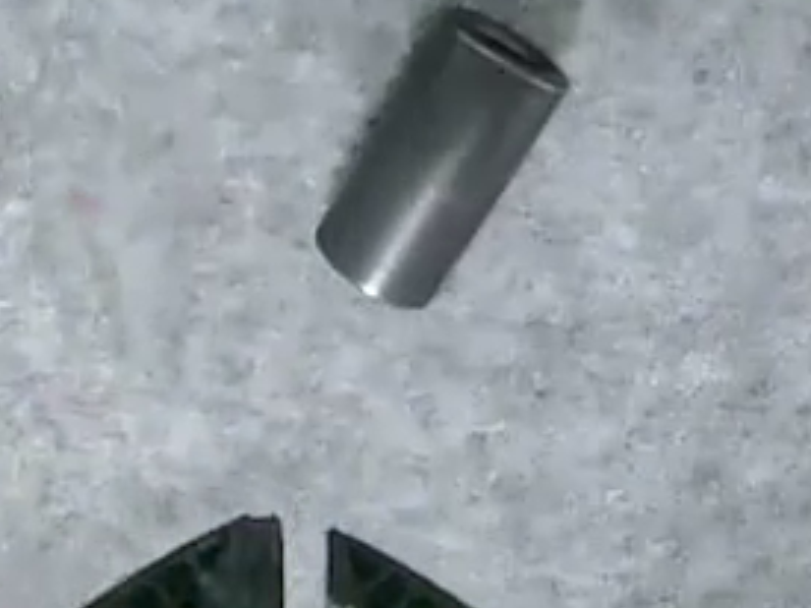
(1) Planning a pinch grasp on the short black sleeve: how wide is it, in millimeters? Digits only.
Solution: 18
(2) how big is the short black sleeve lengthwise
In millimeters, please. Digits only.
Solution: 37
